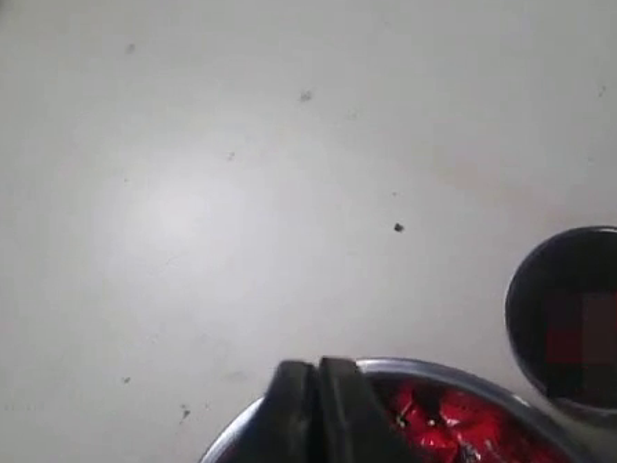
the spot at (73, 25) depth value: 55.3 centimetres.
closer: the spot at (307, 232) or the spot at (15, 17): The spot at (307, 232).
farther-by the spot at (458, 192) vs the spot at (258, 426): 26.4 centimetres.
